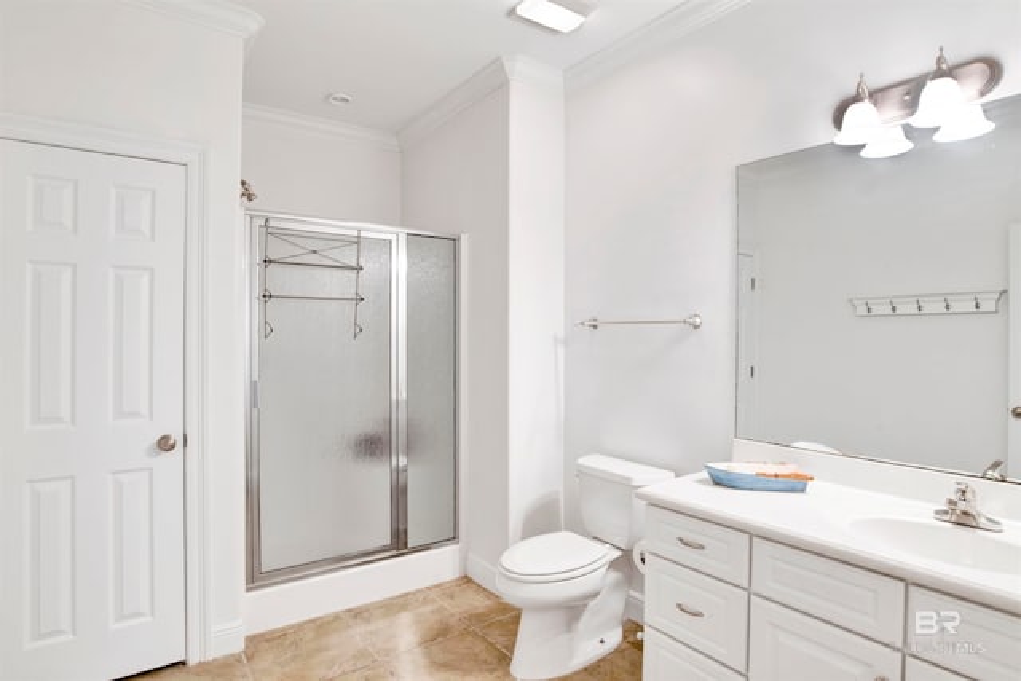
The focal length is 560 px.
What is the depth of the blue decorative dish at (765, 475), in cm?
179.3
